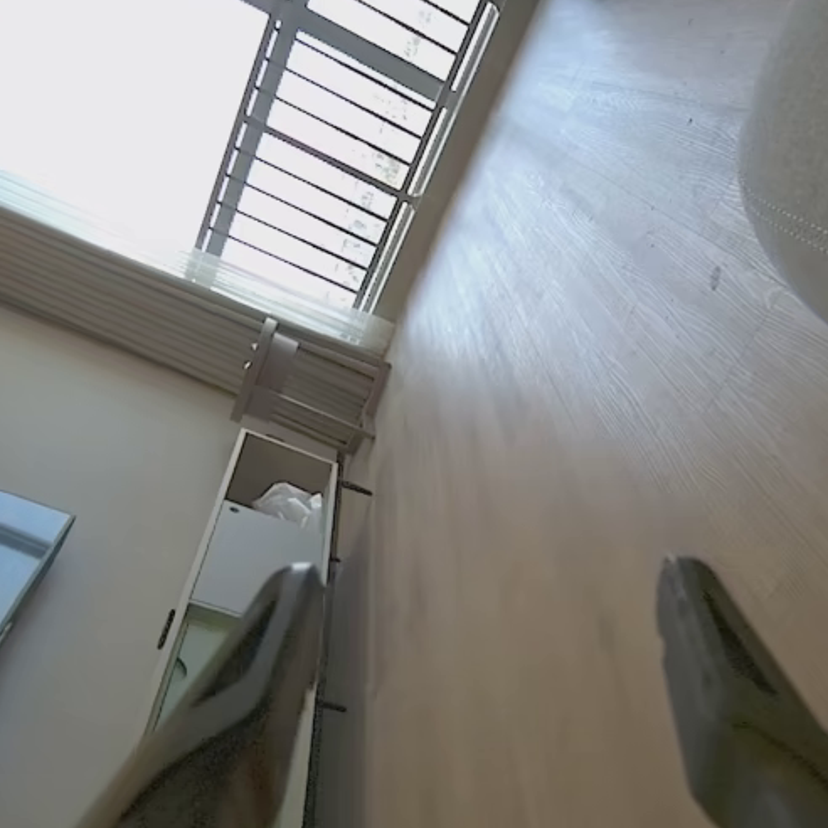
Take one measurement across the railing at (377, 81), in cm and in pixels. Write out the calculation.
Physical size ≈ 78.0 cm
Edges: (263, 38), (455, 110)
Apparent size = √((455 - 263)² + (110 - 38)²) = 205 px
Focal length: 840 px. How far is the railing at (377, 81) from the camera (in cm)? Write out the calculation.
Distance from the camera = focal length · physical size / apparent size = 840 · 78.0 / 205 = 319.6 cm
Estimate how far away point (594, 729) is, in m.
1.018
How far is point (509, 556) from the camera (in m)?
1.481
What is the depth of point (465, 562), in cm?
168.6
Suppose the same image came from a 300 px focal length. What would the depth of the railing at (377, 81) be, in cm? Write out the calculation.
Distance from the camera = focal length · physical size / apparent size = 300 · 78.0 / 205 = 114.1 cm
